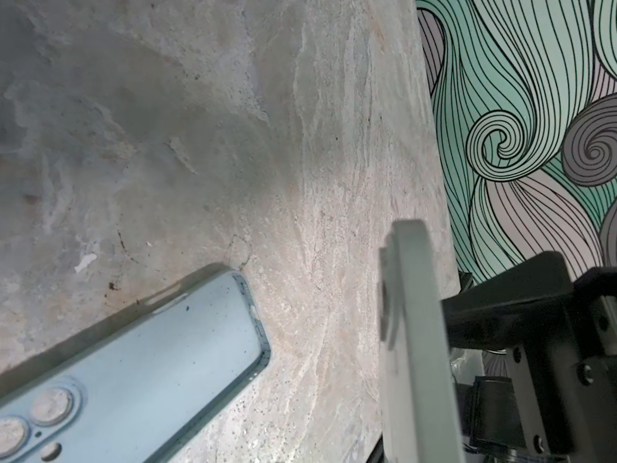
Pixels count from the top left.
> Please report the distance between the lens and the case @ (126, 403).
Depth: 7.8 in.
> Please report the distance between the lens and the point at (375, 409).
Depth: 15.0 in.
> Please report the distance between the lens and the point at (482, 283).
Depth: 5.7 in.
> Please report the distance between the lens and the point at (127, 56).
Depth: 8.8 in.
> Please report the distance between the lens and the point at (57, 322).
Depth: 7.3 in.
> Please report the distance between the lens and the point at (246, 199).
Depth: 10.8 in.
